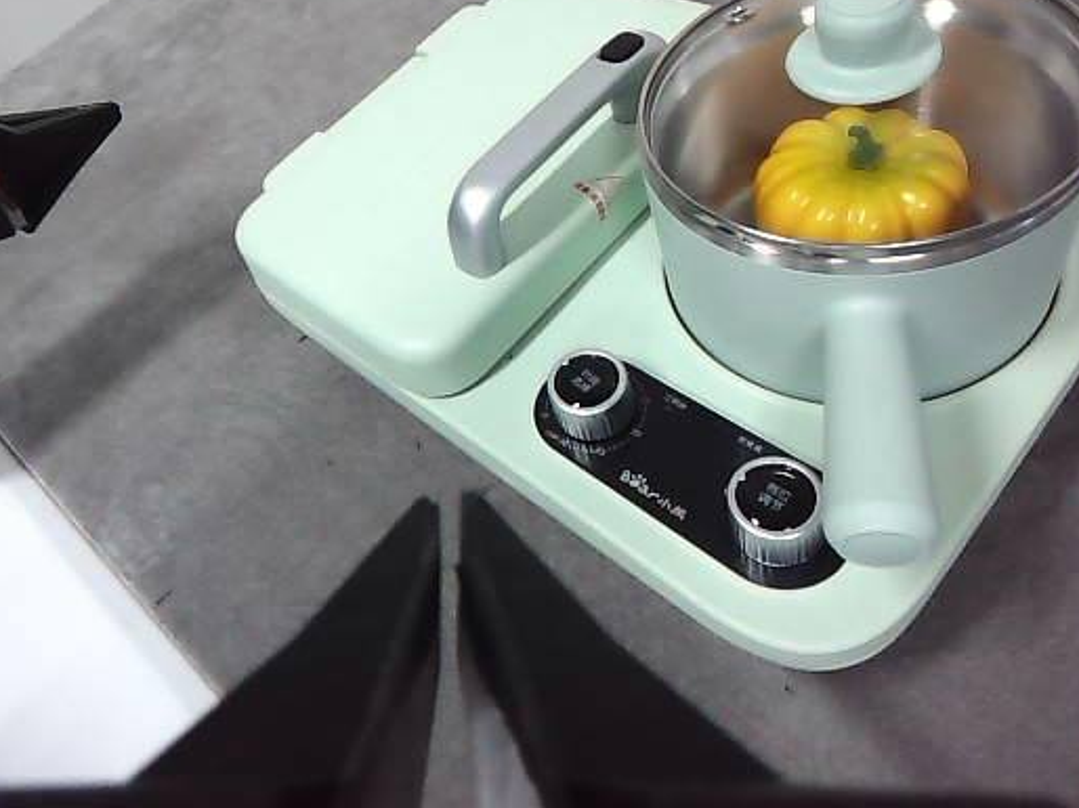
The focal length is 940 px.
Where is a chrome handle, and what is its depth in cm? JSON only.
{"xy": [534, 158], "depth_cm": 40.5}
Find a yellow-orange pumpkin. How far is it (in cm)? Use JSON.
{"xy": [863, 177], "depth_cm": 36.8}
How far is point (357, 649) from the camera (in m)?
0.084
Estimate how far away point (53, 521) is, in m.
0.510
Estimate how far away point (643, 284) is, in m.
0.429
